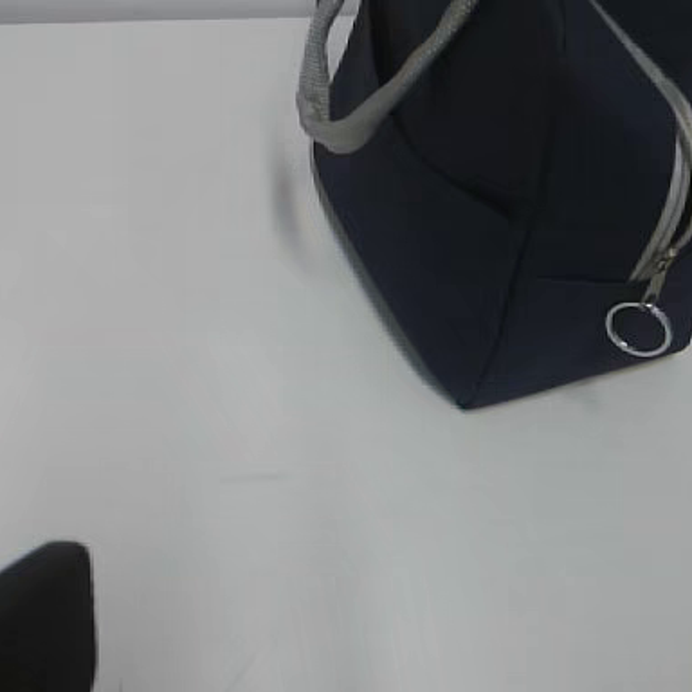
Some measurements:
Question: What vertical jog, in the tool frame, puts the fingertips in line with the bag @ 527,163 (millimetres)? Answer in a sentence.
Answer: Looking through the wrist camera, the vertical separation between the gripper's forward line and the bag is 35 millimetres up.

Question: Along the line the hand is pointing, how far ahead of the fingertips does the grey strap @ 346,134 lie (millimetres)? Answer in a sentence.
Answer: To be level with the grey strap @ 346,134, the gripper must still advance 327 millimetres.

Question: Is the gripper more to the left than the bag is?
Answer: yes

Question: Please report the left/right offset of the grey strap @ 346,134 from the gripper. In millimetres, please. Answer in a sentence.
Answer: The sideways correction needed to align the end effector with the grey strap @ 346,134 is 26 millimetres to the left.

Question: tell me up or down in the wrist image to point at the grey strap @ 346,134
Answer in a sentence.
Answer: As shown by the wrist cam, the gripper reaches the grey strap @ 346,134 in aim by moving up.

